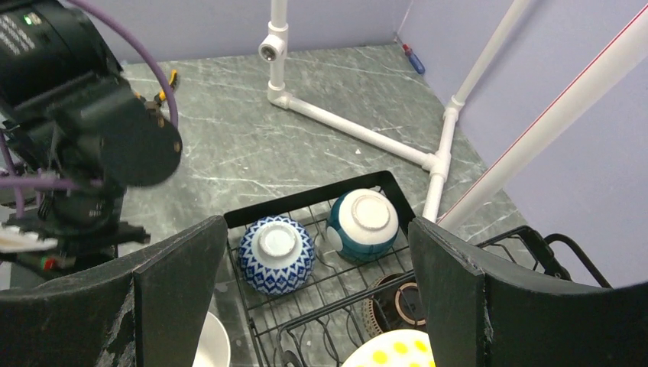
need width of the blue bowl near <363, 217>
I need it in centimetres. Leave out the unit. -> 10.5
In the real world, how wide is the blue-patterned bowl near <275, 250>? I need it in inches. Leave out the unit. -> 4.1
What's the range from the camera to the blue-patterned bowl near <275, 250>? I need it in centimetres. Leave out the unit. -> 44.0
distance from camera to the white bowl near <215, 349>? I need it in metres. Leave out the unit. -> 0.404
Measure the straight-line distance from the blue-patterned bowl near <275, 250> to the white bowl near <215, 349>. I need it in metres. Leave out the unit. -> 0.139
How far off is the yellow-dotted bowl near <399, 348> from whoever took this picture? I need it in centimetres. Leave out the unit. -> 22.2
